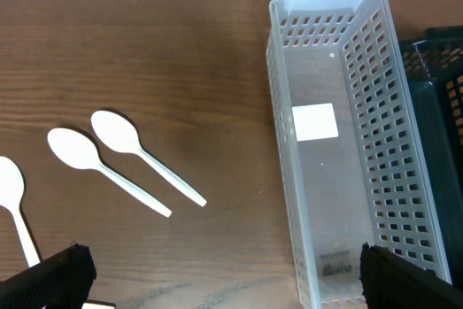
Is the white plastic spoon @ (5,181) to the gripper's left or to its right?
Left
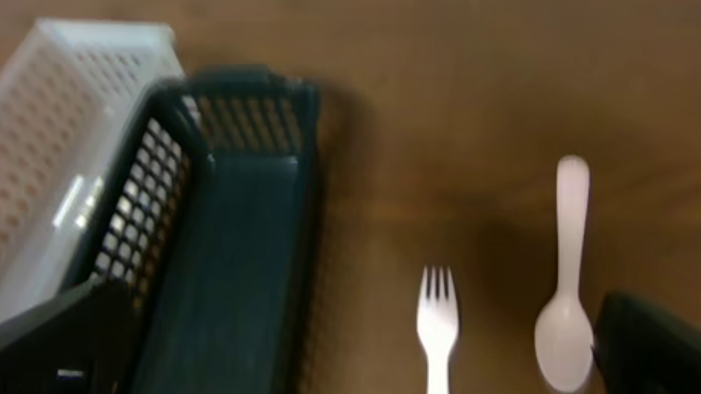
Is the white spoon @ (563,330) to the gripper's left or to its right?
Right
